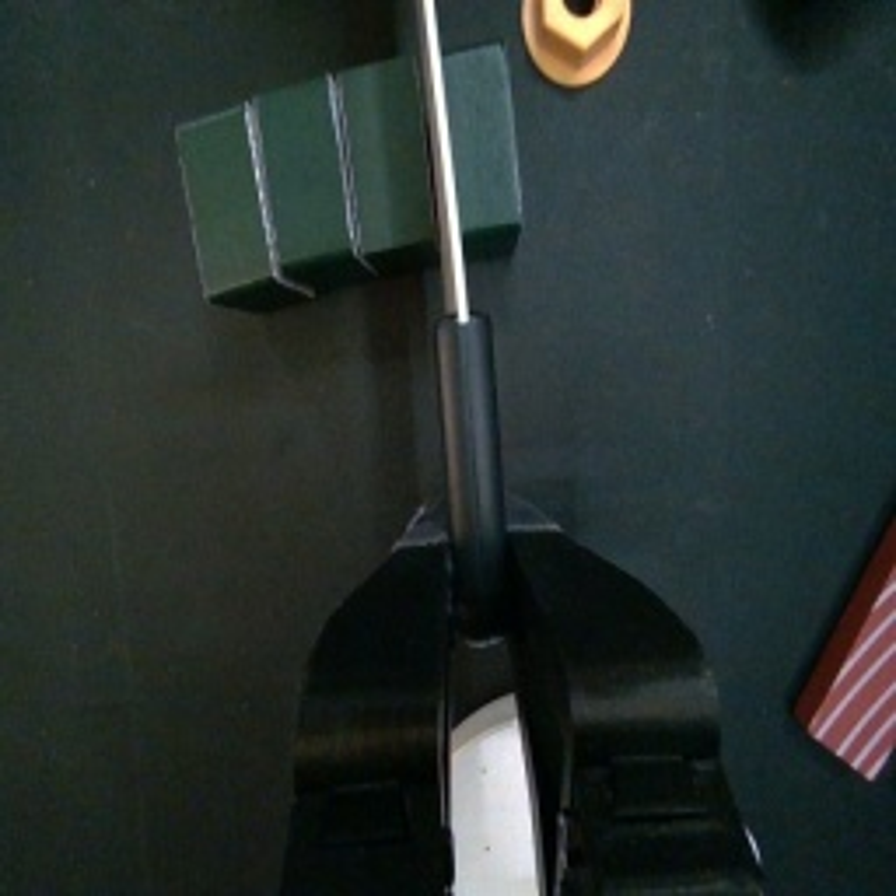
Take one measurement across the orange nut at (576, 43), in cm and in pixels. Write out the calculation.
Actual span ≈ 2.9 cm
Opposite edges: (530, 43), (624, 43)
Span in pixels = 624 − 530 = 94 px
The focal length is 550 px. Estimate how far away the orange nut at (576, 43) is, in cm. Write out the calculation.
Distance from the camera = focal length × actual span / span in pixels = 550 × 2.9 / 94 = 17.0 cm
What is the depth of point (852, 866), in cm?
17.8
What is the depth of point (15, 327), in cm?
18.1
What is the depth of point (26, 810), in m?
0.188
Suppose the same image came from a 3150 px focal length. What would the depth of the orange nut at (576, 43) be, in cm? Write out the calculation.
Distance from the camera = focal length × actual span / span in pixels = 3150 × 2.9 / 94 = 97.2 cm
